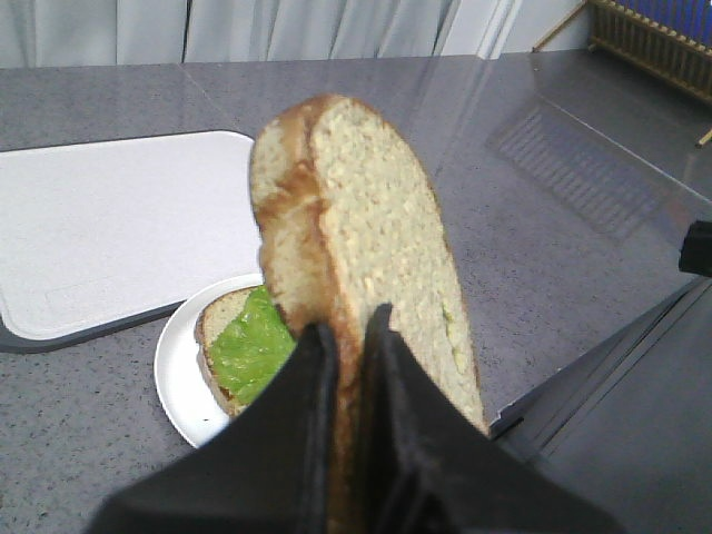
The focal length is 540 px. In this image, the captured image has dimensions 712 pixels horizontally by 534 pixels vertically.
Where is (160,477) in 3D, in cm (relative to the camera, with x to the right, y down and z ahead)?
(-2.2, 2.6, 6.1)

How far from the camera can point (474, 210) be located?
697 mm

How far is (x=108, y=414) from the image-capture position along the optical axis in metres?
0.366

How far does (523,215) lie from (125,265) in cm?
49.4

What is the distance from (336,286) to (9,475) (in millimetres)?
313

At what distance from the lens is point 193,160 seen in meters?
0.600

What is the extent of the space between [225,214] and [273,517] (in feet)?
1.680

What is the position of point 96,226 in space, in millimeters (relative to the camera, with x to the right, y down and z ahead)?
(-231, -14, 486)

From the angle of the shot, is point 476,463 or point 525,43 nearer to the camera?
point 476,463

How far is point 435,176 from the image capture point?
73.9 cm

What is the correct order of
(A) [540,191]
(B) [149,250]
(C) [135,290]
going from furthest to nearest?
(A) [540,191] → (B) [149,250] → (C) [135,290]

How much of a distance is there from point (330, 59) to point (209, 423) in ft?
2.385

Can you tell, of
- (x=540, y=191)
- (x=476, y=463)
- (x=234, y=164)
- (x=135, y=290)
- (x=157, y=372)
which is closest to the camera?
(x=476, y=463)

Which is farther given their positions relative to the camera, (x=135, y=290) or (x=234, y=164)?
(x=234, y=164)

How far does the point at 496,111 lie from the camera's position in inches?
38.55

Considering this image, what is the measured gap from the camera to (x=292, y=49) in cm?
88.9

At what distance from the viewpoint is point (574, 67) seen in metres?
1.334

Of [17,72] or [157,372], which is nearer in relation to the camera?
[157,372]

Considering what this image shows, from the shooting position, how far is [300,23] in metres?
0.867

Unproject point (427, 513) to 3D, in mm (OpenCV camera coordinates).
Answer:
(8, 31, 62)

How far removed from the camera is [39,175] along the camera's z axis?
51.5 cm

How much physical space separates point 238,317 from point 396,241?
297mm
